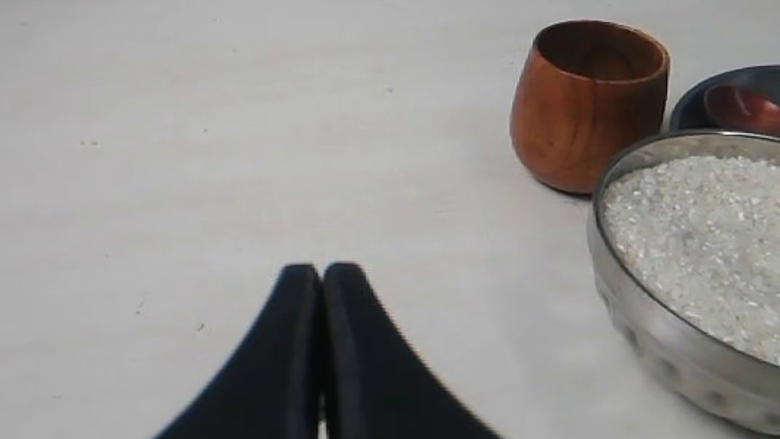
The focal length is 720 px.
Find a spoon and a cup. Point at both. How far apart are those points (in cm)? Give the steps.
Spoon: pixel (735, 107), depth ≈ 43.4 cm
Cup: pixel (593, 87), depth ≈ 34.8 cm
Offset across the image ≈ 11.7 cm
Depth offset = 43.4 - 34.8 = 8.6 cm
Total distance = √(offset across the image² + depth offset²) = √(11.7² + 8.6²) = 14.5 cm
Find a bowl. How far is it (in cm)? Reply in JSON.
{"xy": [732, 385], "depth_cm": 24.2}
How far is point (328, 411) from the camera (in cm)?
9.4
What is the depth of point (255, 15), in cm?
58.5
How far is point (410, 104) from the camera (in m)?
0.473
